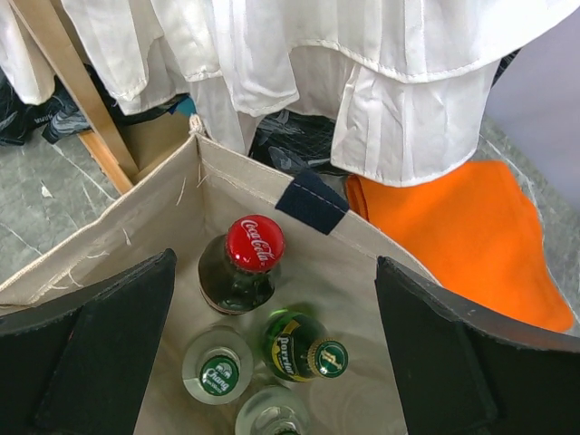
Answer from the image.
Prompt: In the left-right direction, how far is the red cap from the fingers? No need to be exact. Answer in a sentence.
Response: That's 1cm left.

